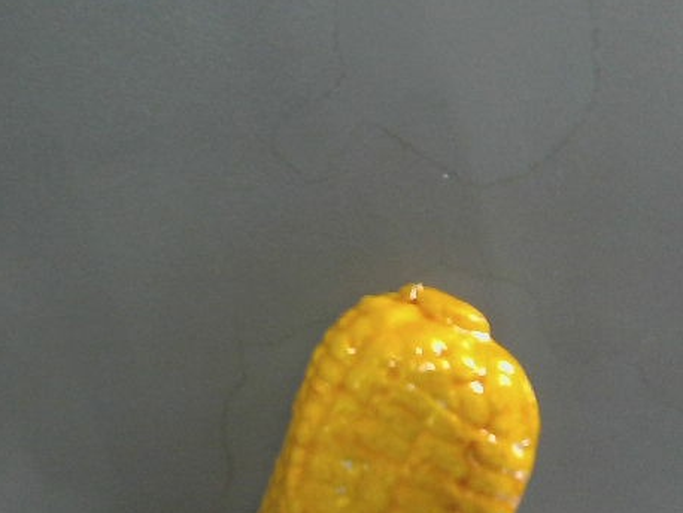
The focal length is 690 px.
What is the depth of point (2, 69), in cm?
16.2
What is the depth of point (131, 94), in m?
0.163
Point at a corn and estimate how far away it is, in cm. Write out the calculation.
Position in the image: (410, 445)
Edge pixels: (295, 400), (529, 478)
Size in pixels = √((529 - 295)² + (478 - 400)²) = 247 px
True size ≈ 4.7 cm
Distance from the camera = focal length · true size / size in pixels = 690 · 4.7 / 247 = 13.1 cm
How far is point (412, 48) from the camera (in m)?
0.164
